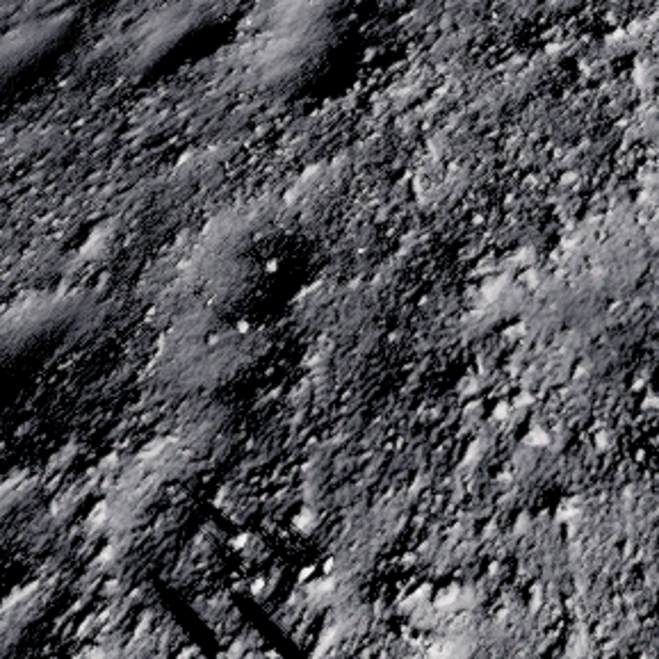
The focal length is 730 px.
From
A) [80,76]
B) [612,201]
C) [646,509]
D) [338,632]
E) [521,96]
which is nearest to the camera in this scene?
[646,509]

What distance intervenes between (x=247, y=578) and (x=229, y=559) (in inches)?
3.4

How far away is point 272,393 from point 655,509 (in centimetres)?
127

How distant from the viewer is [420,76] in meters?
3.36

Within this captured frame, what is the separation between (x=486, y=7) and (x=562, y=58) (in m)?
0.63

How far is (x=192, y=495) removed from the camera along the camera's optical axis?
2513 mm

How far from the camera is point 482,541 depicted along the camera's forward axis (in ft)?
6.95

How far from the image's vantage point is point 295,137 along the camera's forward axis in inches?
133

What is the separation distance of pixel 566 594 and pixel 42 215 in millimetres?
2910

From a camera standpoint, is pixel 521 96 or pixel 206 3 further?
pixel 206 3

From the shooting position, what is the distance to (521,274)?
2.54 m

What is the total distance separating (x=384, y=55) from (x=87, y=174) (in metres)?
1.61

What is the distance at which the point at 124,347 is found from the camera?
2.98 m

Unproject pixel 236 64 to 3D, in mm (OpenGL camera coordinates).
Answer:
(-503, 1467, -3917)

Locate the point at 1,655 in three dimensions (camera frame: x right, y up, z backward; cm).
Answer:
(-94, -93, -246)

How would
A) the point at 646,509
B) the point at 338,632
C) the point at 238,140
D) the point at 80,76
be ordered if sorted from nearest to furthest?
the point at 646,509 → the point at 338,632 → the point at 238,140 → the point at 80,76

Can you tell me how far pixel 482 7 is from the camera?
11.6 ft

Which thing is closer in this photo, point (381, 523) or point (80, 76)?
point (381, 523)

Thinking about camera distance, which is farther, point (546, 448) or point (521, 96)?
point (521, 96)

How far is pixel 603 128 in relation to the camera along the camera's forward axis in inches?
110

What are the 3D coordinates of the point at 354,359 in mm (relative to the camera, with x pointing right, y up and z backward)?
(101, -86, -2579)

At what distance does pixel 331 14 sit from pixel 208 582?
2976 mm

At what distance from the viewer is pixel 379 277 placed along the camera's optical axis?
2746 millimetres
